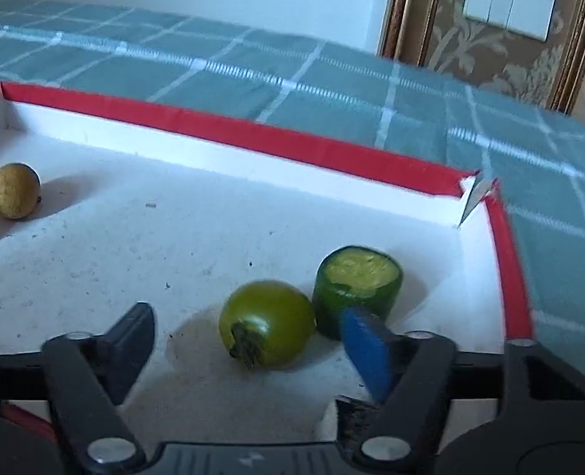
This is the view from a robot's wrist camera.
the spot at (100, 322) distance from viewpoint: 174mm
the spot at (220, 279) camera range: 204mm
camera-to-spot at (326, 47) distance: 508mm
